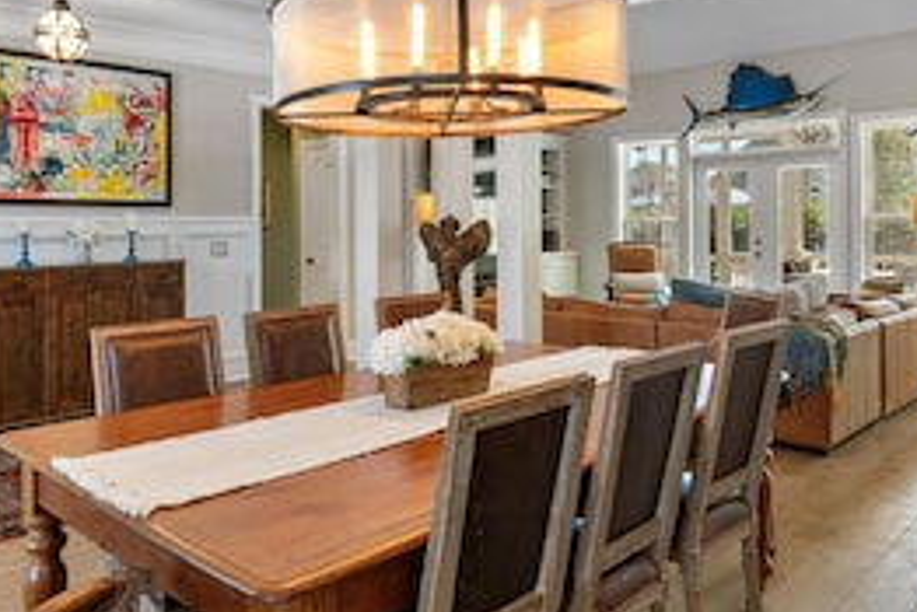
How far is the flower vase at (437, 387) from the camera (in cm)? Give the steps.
Opposite edges: (379, 390), (492, 375)
Actual span ≈ 31.1 cm
Span in the image = √((492 - 379)² + (390 - 375)²) = 114 px
Focal length ≈ 840 px
Distance from the camera = focal length × actual span / span in the image = 840 × 31.1 / 114 = 229.2 cm
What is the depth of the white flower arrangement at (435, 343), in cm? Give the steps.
Opposite edges: (368, 358), (501, 340)
Actual span ≈ 36.8 cm
Span in the image = √((501 - 368)² + (358 - 340)²) = 134 px
Distance from the camera = focal length × actual span / span in the image = 840 × 36.8 / 134 = 230.7 cm
